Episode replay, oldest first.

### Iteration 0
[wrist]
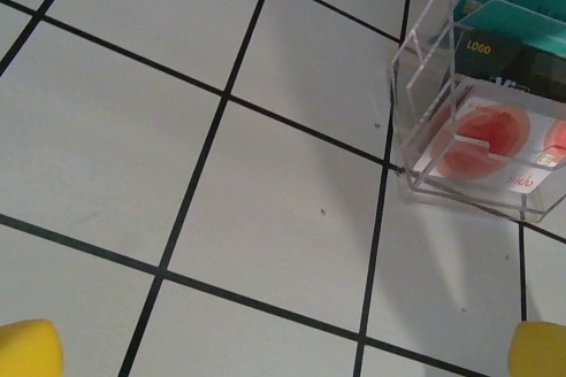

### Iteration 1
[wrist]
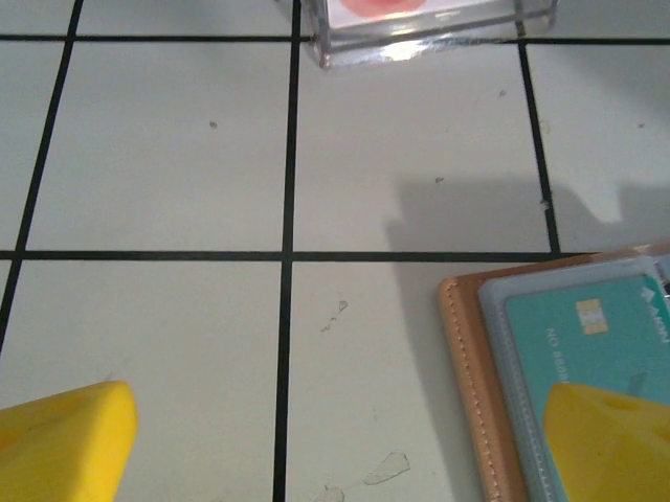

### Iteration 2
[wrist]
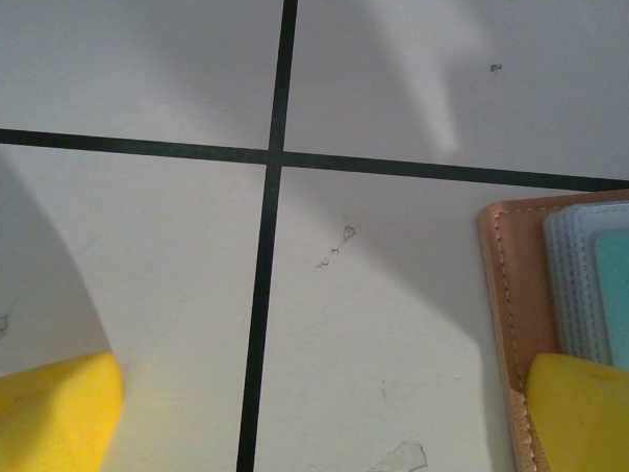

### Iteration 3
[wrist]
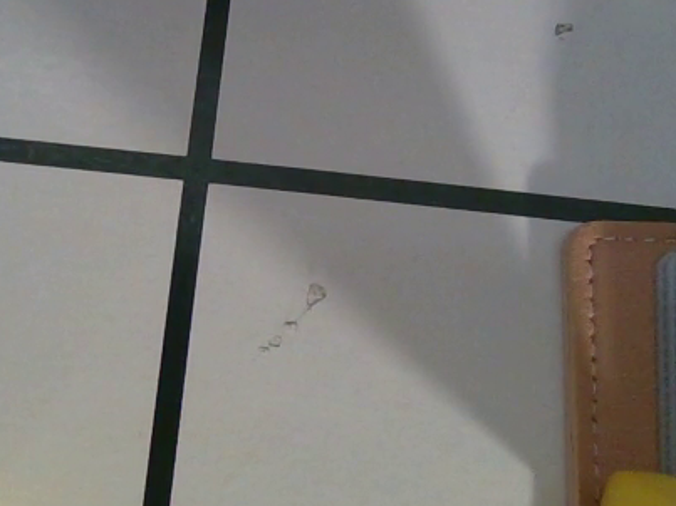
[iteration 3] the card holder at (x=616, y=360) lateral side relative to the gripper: Right
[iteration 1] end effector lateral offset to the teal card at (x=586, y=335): 0.080 m right
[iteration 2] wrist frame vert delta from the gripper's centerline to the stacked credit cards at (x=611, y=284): 0.020 m up
